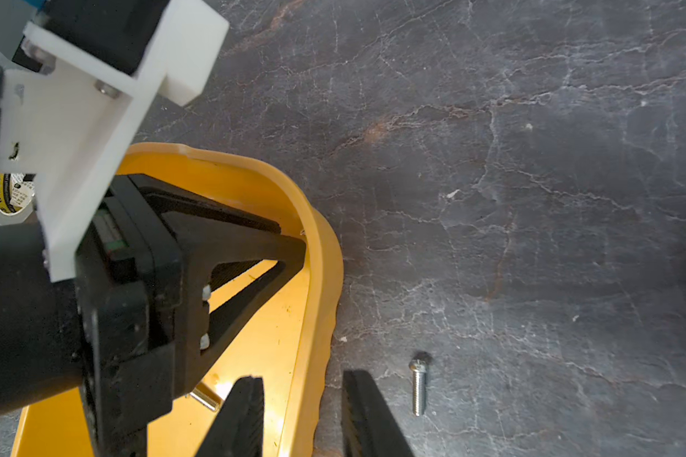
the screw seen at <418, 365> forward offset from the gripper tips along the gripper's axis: 68 mm
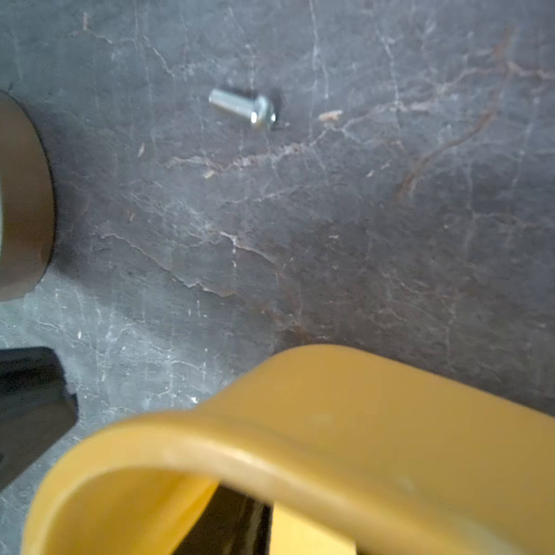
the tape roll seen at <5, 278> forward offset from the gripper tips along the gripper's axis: 62 mm
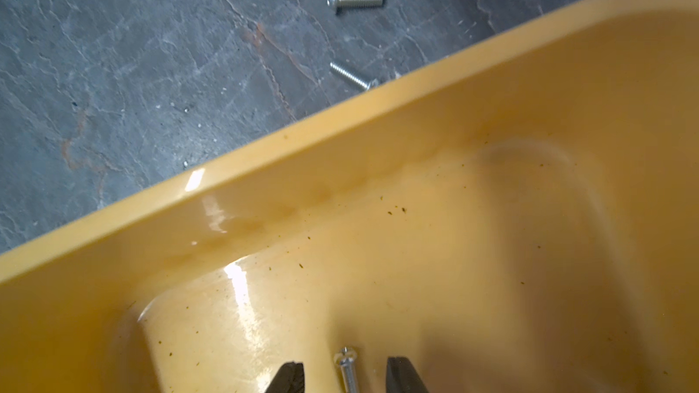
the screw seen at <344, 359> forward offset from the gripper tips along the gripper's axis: 24 mm
